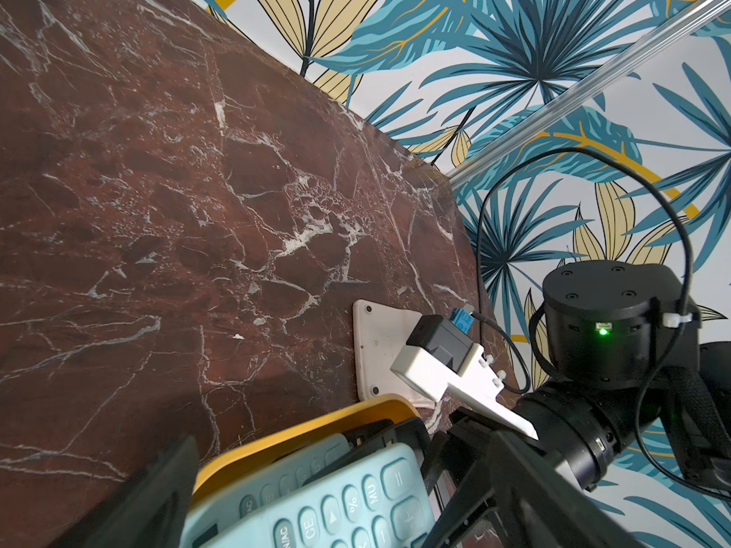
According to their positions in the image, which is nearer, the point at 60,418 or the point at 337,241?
the point at 60,418

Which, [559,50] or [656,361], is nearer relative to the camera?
[656,361]

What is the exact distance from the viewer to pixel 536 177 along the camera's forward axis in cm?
79.3

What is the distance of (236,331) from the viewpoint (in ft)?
0.883

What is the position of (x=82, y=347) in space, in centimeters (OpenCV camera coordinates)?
(-18.7, 4.5, 18.7)

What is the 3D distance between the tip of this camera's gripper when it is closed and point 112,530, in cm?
5.7

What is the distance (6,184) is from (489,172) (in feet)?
3.018

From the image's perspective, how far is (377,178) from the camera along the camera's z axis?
22.36 inches

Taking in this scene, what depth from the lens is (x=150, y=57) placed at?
301mm

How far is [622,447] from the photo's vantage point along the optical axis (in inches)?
8.46

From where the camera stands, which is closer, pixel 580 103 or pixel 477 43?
pixel 477 43

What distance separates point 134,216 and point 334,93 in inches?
18.46

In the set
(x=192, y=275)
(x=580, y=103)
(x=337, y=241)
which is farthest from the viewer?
(x=580, y=103)

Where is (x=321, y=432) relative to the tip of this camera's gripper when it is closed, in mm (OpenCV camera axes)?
(-28, 65, 142)

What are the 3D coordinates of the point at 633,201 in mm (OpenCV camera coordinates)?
(536, -138, 665)

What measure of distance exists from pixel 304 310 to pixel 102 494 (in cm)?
20.4

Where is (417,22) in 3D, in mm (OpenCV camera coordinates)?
(85, -394, 521)

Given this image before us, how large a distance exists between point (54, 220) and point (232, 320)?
143mm

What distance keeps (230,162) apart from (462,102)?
57.1 centimetres

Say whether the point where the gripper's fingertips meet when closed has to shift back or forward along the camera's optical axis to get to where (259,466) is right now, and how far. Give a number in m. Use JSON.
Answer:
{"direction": "forward", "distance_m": 0.106}

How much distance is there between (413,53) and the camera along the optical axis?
56.6cm

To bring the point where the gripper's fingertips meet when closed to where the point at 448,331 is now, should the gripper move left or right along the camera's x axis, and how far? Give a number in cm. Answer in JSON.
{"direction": "right", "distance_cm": 6.0}

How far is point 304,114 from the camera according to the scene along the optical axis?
0.471 metres

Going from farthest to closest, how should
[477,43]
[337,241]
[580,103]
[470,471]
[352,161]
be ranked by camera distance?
[580,103], [477,43], [352,161], [337,241], [470,471]

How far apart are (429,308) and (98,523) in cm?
50.6

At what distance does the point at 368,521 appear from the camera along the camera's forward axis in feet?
0.590

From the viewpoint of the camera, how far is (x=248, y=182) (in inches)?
13.39
